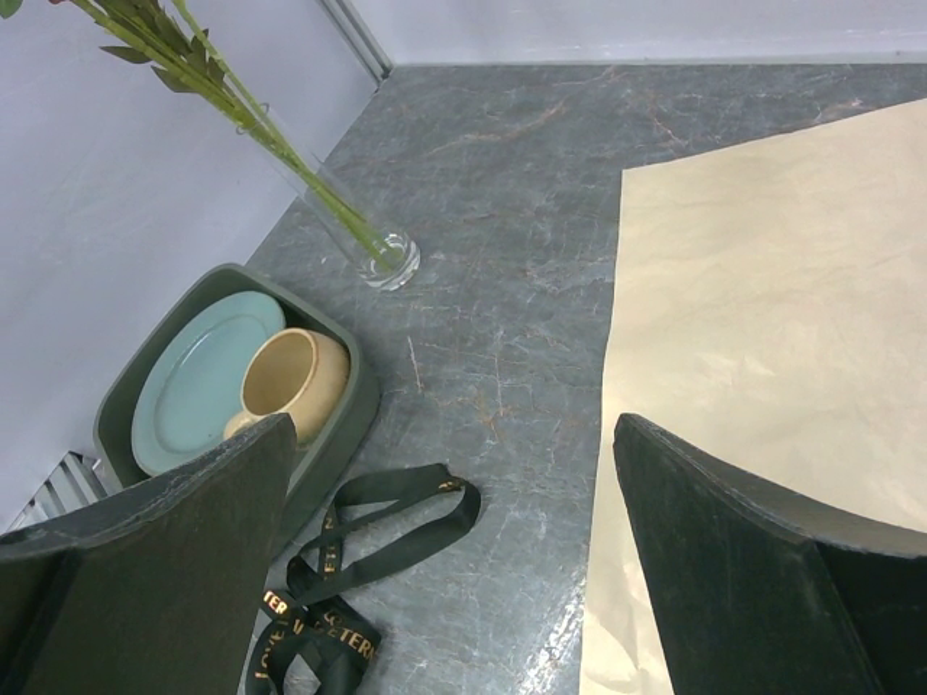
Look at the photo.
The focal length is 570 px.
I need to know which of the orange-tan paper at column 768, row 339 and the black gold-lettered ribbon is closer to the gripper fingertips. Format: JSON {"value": "orange-tan paper"}
